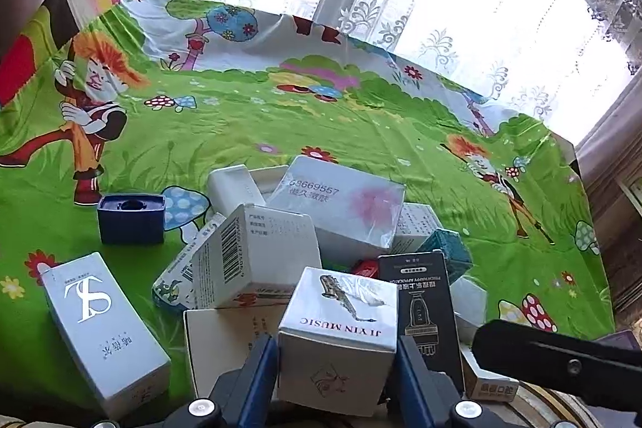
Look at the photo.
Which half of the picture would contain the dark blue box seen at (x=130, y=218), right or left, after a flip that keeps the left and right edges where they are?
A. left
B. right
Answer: A
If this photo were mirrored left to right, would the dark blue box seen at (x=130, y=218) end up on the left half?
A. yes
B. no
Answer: B
